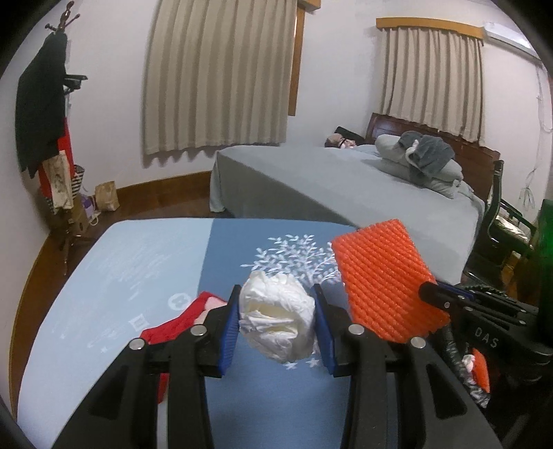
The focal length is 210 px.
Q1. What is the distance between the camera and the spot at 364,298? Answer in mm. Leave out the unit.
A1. 189

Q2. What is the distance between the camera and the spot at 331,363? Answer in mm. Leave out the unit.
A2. 63

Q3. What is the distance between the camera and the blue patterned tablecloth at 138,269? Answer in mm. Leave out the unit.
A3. 298

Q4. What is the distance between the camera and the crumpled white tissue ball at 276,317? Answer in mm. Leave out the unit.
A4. 99

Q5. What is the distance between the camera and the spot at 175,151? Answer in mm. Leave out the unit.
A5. 1747

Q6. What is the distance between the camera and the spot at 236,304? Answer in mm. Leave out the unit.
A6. 101

